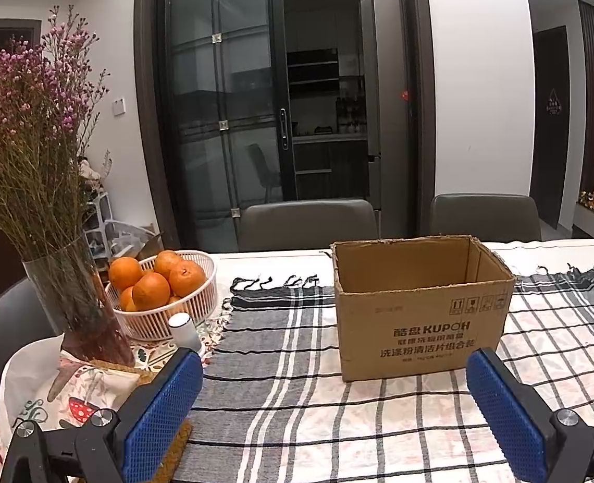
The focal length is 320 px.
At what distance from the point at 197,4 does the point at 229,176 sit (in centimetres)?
105.2

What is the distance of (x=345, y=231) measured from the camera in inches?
32.87

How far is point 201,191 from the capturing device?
1832mm

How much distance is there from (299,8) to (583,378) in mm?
3915

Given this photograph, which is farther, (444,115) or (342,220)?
(444,115)

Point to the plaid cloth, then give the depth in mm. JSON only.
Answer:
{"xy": [338, 426], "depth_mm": 348}

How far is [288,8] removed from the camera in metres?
2.95

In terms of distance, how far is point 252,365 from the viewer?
469mm

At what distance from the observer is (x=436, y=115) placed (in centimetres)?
138.1

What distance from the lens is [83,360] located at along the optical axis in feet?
1.31

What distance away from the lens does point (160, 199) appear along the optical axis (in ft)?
5.82

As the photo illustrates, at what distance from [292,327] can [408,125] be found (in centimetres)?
147.7

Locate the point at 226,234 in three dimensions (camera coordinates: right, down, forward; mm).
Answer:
(-432, -45, 1928)

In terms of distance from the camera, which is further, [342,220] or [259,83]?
[259,83]

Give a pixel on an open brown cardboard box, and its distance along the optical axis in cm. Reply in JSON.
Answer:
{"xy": [424, 309], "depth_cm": 35.4}

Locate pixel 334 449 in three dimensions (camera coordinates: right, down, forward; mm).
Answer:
(38, 243, 316)

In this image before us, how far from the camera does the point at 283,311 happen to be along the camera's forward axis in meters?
0.60

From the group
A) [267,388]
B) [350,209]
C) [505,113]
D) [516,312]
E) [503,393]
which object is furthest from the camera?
[505,113]

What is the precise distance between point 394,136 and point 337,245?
140.5 centimetres

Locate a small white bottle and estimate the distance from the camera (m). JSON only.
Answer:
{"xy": [185, 331], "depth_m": 0.476}
